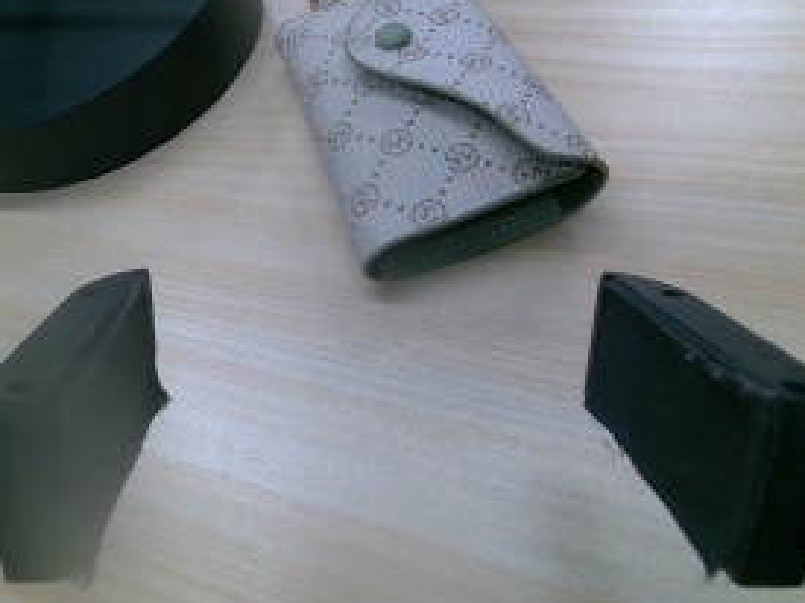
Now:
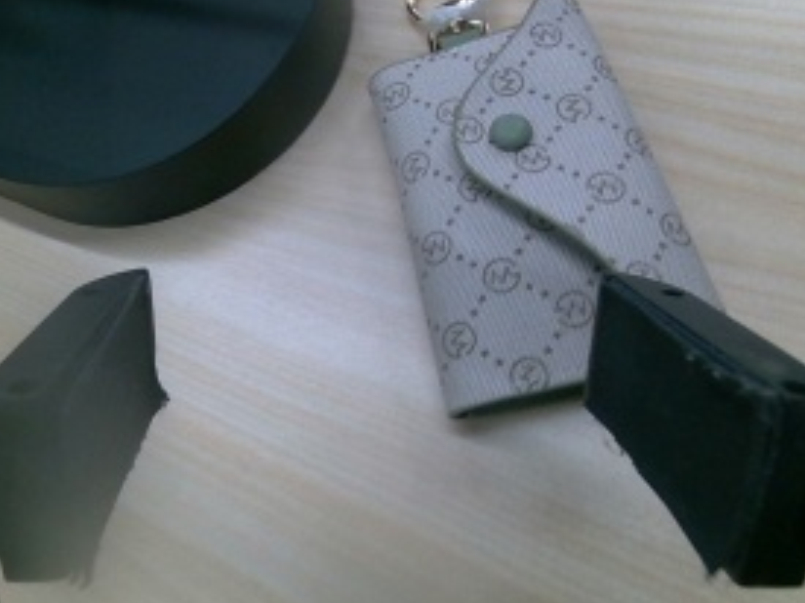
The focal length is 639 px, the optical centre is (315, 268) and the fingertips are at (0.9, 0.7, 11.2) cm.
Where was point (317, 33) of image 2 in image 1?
[228, 4]
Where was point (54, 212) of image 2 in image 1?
out of view
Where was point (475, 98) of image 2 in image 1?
[362, 18]
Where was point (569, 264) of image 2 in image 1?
[453, 125]
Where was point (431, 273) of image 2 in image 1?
[337, 156]
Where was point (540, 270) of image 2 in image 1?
[429, 133]
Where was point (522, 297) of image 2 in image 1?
[416, 155]
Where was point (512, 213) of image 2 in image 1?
[402, 97]
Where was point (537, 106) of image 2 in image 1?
[413, 19]
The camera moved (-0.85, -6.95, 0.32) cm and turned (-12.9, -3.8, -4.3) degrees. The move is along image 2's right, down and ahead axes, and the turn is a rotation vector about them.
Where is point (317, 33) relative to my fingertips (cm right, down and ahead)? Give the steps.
In image 1: (228, 4)
Lens distortion: small
With the camera's turn undone = (228, 4) rotated by (12.9, 3.8, 4.3) degrees = (291, -188)
Disparity in y = -188 - 33 = -221 px
Pixels from centre = -188 - 268 = -456 px
Depth = (focal length * move down - pixels from centre * move ahead) / disparity = (639 * (-6.95) - (-456) * 0.32) / (-221) = (-4441.05 - (-145.92)) / (-221) = -4295.13 / (-221) = 19.4 cm
Right of the camera = (x - centre x) * depth / focal length = (317 - 315) * 19.4 / 639 = 0.1 cm
Down from the camera = (y - centre y) * depth / focal length = (33 - 268) * 19.4 / 639 = -7.1 cm
From the fingertips = (right, down, depth) - fingertips = (0.1, -7.1, 19.4) - (0.9, 0.7, 11.2) = (-0.8, -7.8, 8.2) cm
Between the fingers? no
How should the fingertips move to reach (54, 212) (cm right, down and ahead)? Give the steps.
In image 1: out of view, so can't triangulate
Depth ≈ 21.2 cm
Right of the camera = (x - centre x) * depth / focal length = (54 - 315) * 21.2 / 639 = -8.7 cm
Down from the camera = (y - centre y) * depth / focal length = (212 - 268) * 21.2 / 639 = -1.9 cm
From the fingertips = (right, down, depth) - fingertips = (-8.7, -1.9, 21.2) - (0.9, 0.7, 11.2) = (-9.6, -2.6, 10.0) cm
Between the fingers? no
